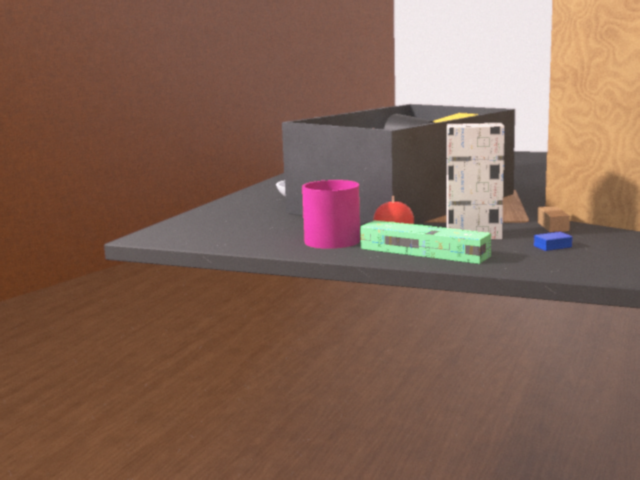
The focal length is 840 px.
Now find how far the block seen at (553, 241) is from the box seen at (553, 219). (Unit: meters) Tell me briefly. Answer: Roughly 0.11 metres.
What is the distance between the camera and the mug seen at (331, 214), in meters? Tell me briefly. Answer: Estimated at 1.31 metres.
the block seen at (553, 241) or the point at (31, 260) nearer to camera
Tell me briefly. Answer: The block seen at (553, 241) is nearer the lens.
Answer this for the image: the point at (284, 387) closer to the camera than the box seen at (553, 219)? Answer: No
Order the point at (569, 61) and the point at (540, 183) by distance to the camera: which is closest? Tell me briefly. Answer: The point at (569, 61).
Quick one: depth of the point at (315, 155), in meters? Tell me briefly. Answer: About 1.50 metres from the camera.
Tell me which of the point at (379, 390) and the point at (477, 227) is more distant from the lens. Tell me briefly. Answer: It would be the point at (379, 390).
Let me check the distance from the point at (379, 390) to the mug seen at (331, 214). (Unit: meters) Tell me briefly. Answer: It's about 1.78 metres.
